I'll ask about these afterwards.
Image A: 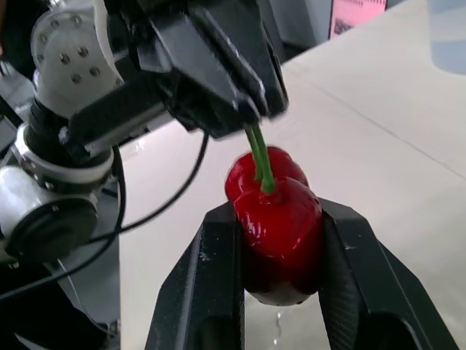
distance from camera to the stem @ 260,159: 7.8 centimeters
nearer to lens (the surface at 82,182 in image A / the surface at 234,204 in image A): the surface at 234,204 in image A
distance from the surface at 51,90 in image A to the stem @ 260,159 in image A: 17.1 centimeters
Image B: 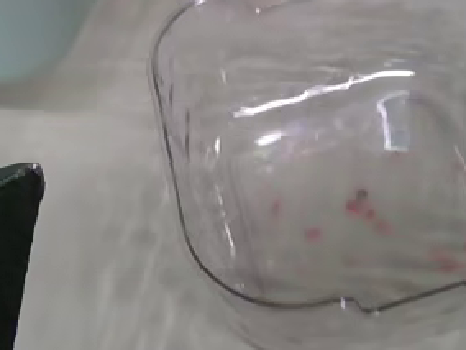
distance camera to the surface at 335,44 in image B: 33.3 centimeters
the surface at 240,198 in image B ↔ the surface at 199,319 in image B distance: 5.9 centimeters
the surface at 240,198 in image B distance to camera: 29.1 centimeters
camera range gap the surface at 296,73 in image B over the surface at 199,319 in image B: 6.8 centimeters
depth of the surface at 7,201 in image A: 24.5 centimeters
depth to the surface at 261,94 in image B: 32.4 centimeters
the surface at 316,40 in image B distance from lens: 33.7 centimeters
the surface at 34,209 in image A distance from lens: 24.0 centimeters
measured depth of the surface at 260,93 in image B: 32.5 centimeters
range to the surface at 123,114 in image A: 11.1 centimeters
